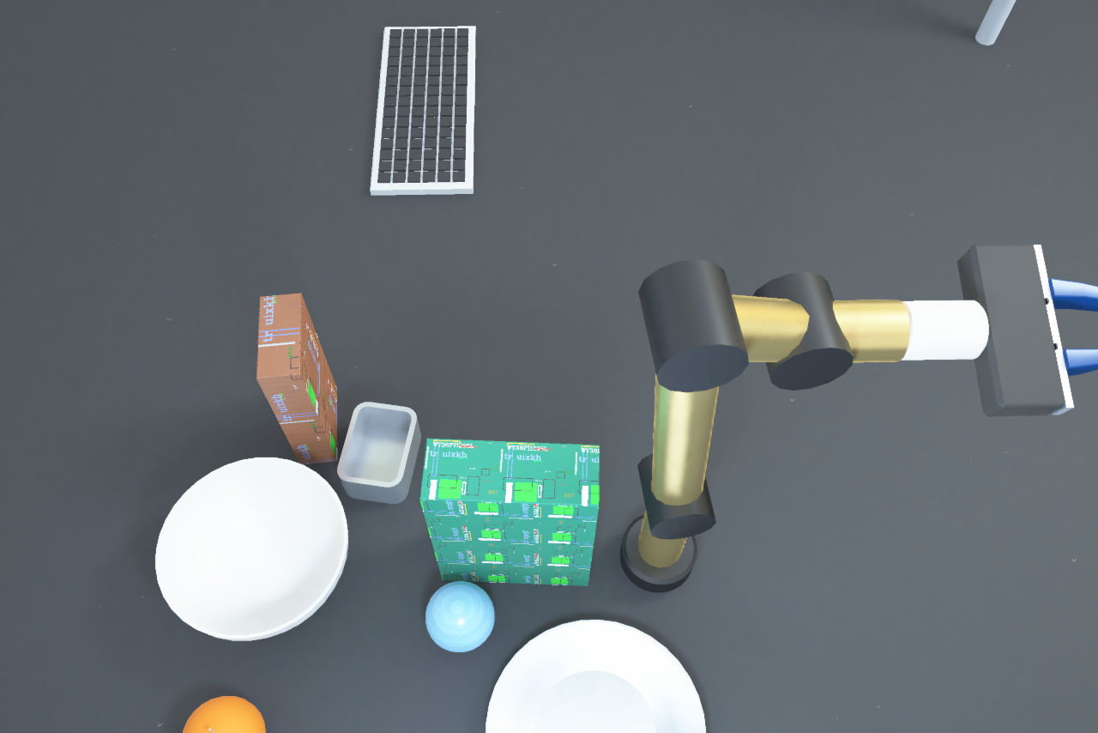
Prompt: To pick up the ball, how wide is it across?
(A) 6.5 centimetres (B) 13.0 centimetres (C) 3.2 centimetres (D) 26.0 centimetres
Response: A

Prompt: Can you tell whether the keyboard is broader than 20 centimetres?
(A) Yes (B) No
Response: B

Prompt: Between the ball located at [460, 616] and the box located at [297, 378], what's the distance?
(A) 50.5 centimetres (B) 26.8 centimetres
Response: B

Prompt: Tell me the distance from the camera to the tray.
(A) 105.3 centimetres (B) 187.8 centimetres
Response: A

